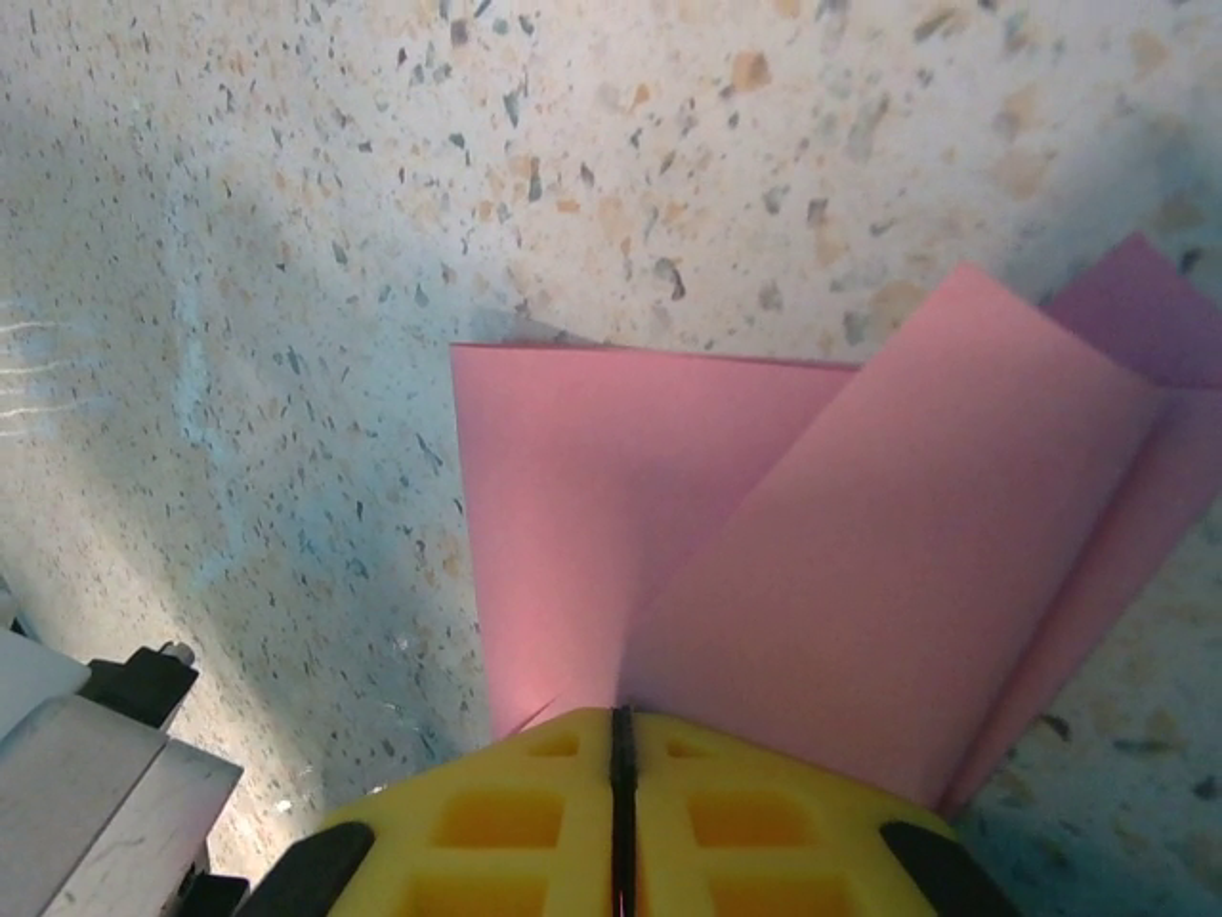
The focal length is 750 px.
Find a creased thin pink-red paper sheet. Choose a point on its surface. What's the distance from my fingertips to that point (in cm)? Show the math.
Where the fingertips would meet: at (624, 744), depth ≈ 9.3 cm
Creased thin pink-red paper sheet: at (846, 568), depth ≈ 6.6 cm
Forward = object depth - fingertip depth = 6.6 - 9.3 = -2.7 cm
Right of the fingertips ≈ 1.9 cm
Down from the fingertips ≈ -2.6 cm
Straight-line distance = √(forward² + right² + down²) = √((-2.7)² + 1.9² + (-2.6)²) = 4.2 cm
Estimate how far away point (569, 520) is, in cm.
9.0
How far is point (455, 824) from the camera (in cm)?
6.8
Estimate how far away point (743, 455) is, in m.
0.07
